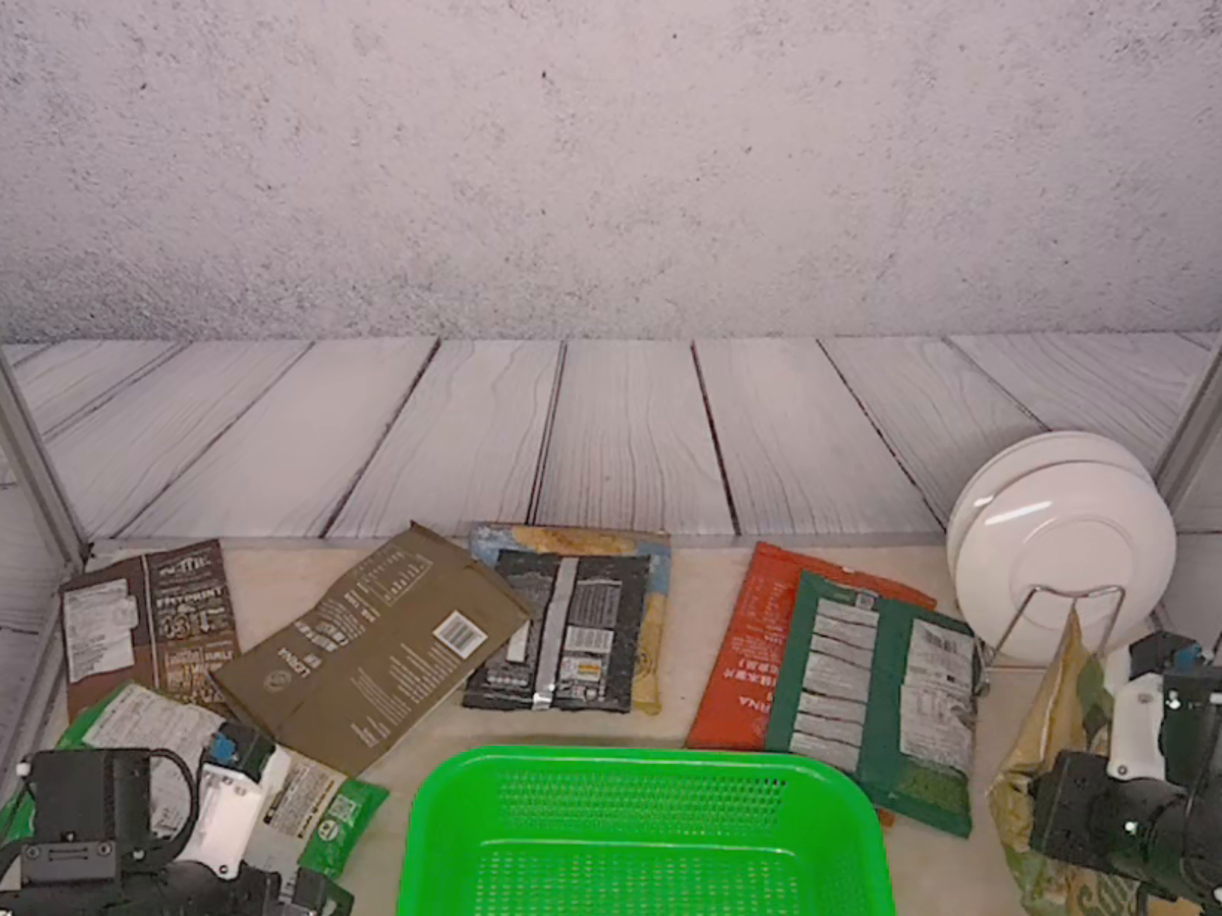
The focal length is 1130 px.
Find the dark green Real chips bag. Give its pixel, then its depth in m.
(879, 684), 1.084 m
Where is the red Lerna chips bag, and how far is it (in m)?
(736, 709), 1.077 m
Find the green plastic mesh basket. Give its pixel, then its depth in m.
(654, 910), 0.950 m
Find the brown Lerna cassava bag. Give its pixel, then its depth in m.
(346, 673), 1.088 m
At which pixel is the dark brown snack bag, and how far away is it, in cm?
(142, 616), 114.9 cm
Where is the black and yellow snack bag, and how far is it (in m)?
(596, 595), 1.125 m
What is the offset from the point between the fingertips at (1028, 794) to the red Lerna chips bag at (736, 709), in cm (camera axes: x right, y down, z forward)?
-14.4, -3.4, 31.6
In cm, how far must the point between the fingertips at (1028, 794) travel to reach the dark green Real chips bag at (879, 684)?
32.8
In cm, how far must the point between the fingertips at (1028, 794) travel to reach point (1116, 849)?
13.1
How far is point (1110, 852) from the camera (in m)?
0.636
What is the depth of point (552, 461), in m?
1.187
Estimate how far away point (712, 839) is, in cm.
97.5
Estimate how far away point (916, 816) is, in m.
1.000
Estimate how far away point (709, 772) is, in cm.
93.6
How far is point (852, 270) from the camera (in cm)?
102.6
